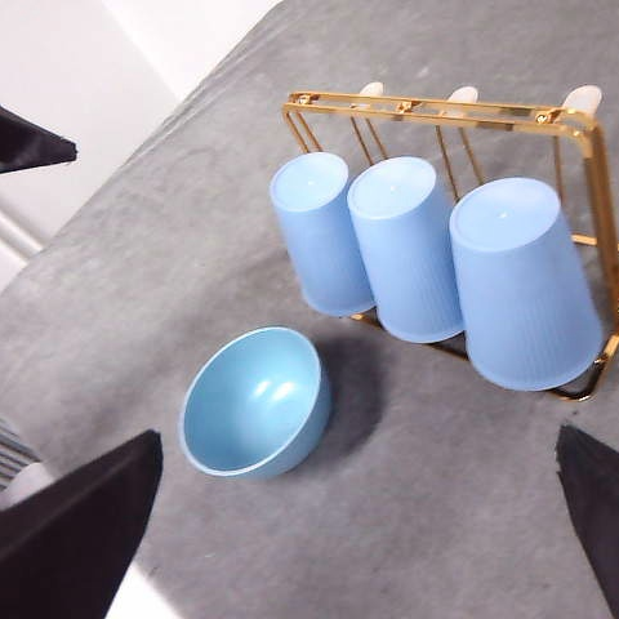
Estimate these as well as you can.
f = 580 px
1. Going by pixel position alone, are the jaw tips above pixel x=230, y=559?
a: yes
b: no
a
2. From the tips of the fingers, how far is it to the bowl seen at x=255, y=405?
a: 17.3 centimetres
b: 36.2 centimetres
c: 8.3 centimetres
b
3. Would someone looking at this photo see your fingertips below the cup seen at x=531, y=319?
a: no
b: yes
b
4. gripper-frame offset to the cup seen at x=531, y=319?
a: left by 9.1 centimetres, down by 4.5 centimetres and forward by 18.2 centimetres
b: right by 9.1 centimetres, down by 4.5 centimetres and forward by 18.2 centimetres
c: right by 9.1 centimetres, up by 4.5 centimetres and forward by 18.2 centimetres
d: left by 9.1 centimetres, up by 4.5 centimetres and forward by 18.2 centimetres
b
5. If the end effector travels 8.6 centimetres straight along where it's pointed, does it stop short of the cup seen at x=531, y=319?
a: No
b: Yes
b
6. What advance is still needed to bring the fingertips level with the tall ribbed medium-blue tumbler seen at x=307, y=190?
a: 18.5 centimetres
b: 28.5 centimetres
b
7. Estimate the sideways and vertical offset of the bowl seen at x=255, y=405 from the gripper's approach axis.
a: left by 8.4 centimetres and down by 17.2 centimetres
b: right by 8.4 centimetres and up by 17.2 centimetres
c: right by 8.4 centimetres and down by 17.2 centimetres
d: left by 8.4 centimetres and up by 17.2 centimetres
a
